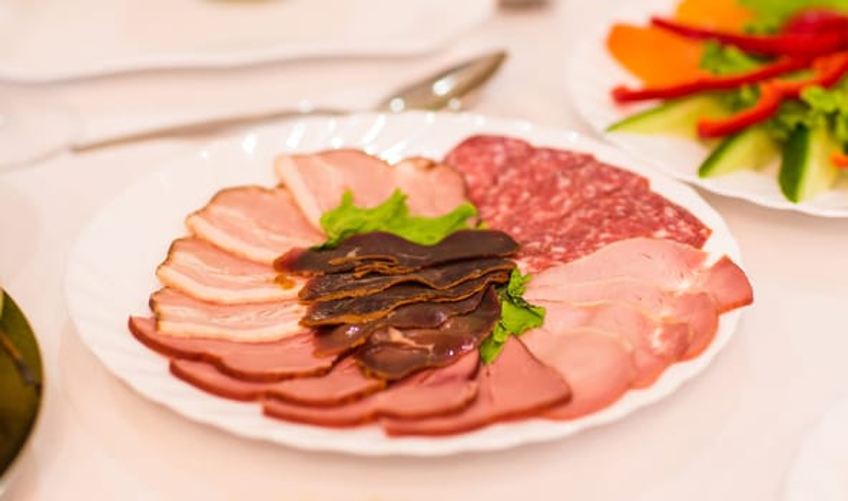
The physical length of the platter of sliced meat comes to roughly 25.3 cm.
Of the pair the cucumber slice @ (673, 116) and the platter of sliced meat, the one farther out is the cucumber slice.
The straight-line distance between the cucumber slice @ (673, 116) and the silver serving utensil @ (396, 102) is 13.4 cm.
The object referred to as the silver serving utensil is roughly 21.0 cm long.
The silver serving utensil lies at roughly 65.9 cm from the camera.
